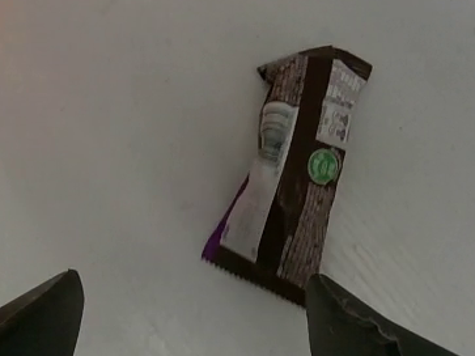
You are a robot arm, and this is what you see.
From the end effector fingertips to the packet located at 268,240 it is 11 centimetres.
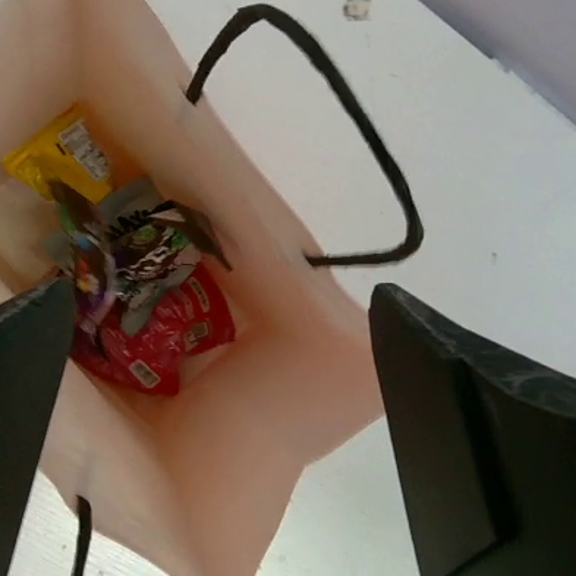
From the end effector fingertips to the packet located at 63,154 it is 27 centimetres.
